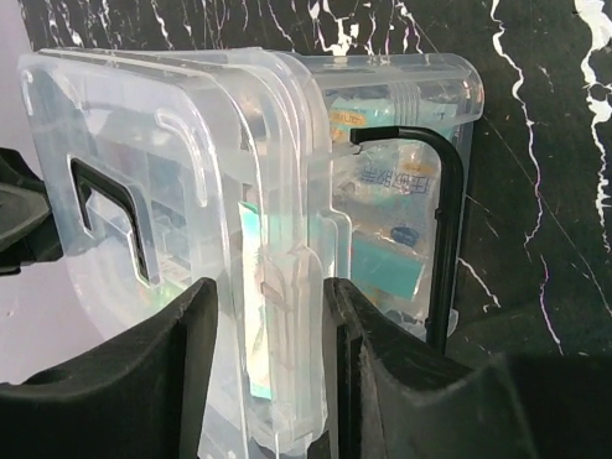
1. How far does the point at (201, 354) lie from the point of view of this shot?
12.3 cm
2. How far is the point at (610, 92) from where the picture was taken?
19.4 cm
3. What's the range from the camera to the point at (144, 455)?
7.3 cm
4. Tell me whether the point at (205, 387) is closer to the camera than the point at (405, 218). Answer yes or no.
yes
5. Give an estimate of the distance between the point at (378, 385) and the point at (405, 218).
17.5 cm
6. Give the depth of the point at (378, 385) relative to the camera.
7.3 cm
7. Camera-to-point at (177, 417) range?
9.6 cm
